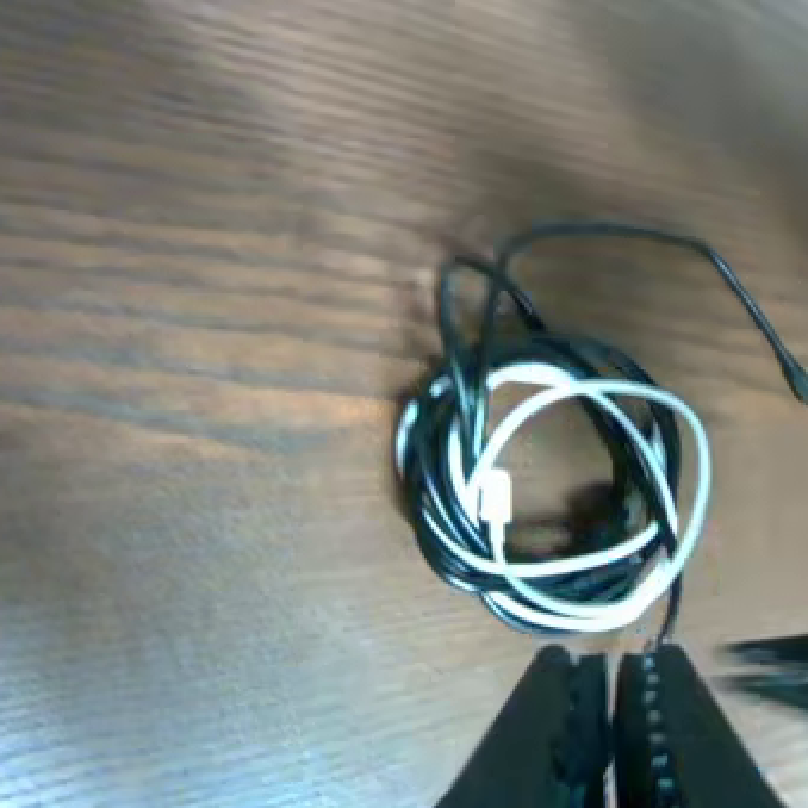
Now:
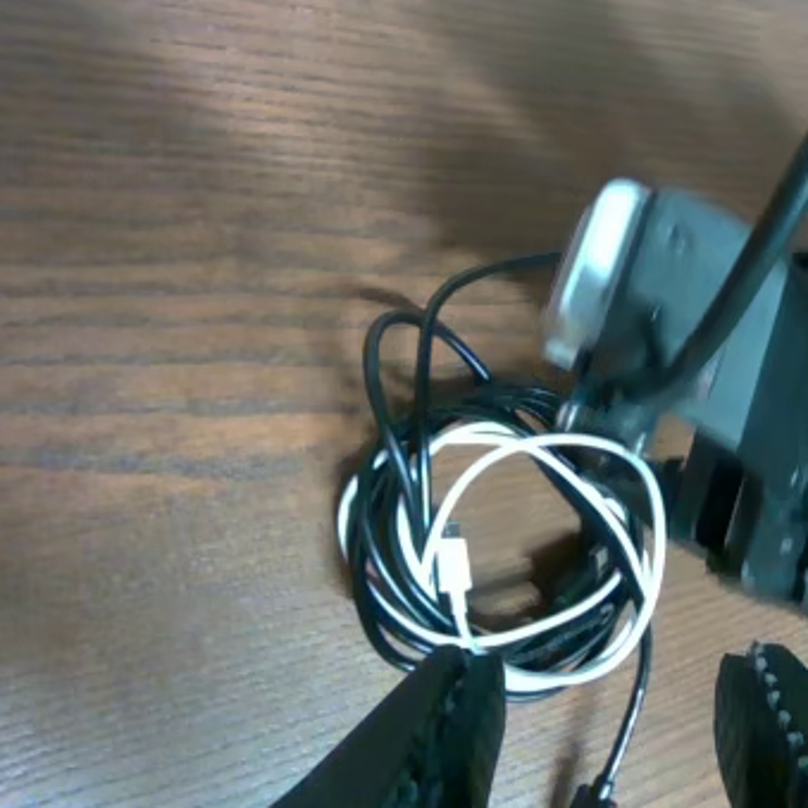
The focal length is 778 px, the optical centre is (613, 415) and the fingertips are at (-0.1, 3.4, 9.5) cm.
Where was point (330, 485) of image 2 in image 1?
[355, 467]
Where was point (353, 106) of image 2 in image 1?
[415, 100]
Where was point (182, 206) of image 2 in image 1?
[250, 177]
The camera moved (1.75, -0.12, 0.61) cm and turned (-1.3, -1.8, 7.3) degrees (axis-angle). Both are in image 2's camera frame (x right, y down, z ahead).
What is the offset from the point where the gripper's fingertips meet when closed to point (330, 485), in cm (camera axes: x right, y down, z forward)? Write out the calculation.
Same point in image 1: (355, 467)
Lens distortion: small
Corrected for the turn = (355, 467) rotated by (1.3, 1.8, -7.3) degrees = (390, 479)
Parallax in x = 390 − 330 = 60 px
Pixels from centre = 390 − 613 = -223 px
Depth = (focal length × move right − pixels from centre × move ahead) / parallax = (778 × 1.75 − (-223) × 0.61) / 60 = (1361.5 − (-136.03)) / 60 = 1497.53 / 60 = 25.0 cm
Right of the camera = (x − centre x) × depth / focal length = (330 − 613) × 25.0 / 778 = -9.1 cm
Down from the camera = (y − centre y) × depth / focal length = (485 − 415) × 25.0 / 778 = 2.2 cm
From the fingertips = (right, down, depth) − fingertips = (-9.1, 2.2, 25.0) − (-0.1, 3.4, 9.5) = (-9.0, -1.2, 15.5) cm
Between the fingers? no
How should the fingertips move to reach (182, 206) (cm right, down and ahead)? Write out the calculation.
Same point in image 1: (250, 177)
Lens distortion: small
Corrected for the turn = (250, 177) rotated by (1.3, 1.8, -7.3) degrees = (249, 208)
Parallax in x = 249 − 182 = 67 px
Pixels from centre = 249 − 613 = -364 px
Depth = (focal length × move right − pixels from centre × move ahead) / parallax = (778 × 1.75 − (-364) × 0.61) / 67 = (1361.5 − (-222.04)) / 67 = 1583.54 / 67 = 23.6 cm
Right of the camera = (x − centre x) × depth / focal length = (182 − 613) × 23.6 / 778 = -13.1 cm
Down from the camera = (y − centre y) × depth / focal length = (206 − 415) × 23.6 / 778 = -6.3 cm
From the fingertips = (right, down, depth) − fingertips = (-13.1, -6.3, 23.6) − (-0.1, 3.4, 9.5) = (-13.0, -9.7, 14.1) cm
Between the fingers? no
